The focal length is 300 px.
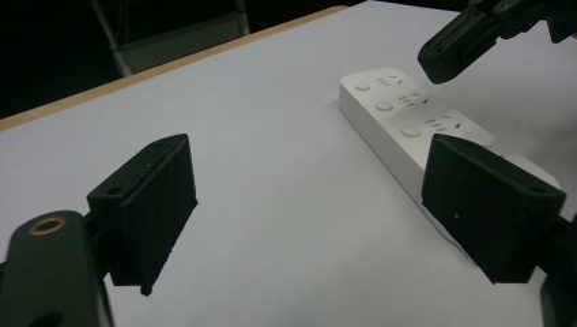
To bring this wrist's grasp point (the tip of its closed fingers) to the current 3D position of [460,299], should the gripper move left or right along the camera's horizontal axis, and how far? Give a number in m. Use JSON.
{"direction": "right", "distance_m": 0.085}

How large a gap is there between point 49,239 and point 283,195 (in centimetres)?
18.3

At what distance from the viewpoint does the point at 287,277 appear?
0.599 feet

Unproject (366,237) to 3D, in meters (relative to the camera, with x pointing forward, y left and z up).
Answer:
(0.199, -0.053, -0.050)

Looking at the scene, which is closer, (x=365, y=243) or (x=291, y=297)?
(x=291, y=297)

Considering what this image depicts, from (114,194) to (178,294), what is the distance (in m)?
0.135

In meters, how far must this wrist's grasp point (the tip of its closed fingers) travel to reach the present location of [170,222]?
0.053

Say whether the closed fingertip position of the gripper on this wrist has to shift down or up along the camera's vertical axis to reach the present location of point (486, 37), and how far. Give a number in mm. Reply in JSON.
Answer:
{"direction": "up", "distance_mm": 75}

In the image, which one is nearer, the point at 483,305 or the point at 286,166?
the point at 483,305

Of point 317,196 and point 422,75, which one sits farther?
point 422,75

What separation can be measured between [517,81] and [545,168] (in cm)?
16.2

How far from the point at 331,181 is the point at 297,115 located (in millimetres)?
115

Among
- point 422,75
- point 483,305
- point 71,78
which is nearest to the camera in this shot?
point 483,305

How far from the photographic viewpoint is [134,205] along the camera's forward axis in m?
0.069

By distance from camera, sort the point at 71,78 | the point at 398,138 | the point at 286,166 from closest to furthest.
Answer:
the point at 398,138 → the point at 286,166 → the point at 71,78

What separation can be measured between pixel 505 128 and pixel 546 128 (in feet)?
0.109

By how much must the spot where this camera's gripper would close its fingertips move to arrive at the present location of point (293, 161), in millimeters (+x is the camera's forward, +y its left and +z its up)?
(158, 6, 4)

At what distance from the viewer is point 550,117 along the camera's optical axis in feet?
0.920

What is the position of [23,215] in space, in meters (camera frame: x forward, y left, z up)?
(0.250, 0.226, -0.044)

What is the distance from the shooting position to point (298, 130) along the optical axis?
0.309 metres

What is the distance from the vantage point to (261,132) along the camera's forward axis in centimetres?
31.1

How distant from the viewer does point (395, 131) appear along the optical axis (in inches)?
9.29

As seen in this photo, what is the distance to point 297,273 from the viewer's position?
184mm

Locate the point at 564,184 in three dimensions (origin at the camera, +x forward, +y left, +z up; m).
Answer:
(0.216, -0.203, -0.015)

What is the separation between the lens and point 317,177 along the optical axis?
0.819ft

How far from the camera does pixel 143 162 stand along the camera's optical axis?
8.3 cm

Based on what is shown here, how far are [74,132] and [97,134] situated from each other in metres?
0.036
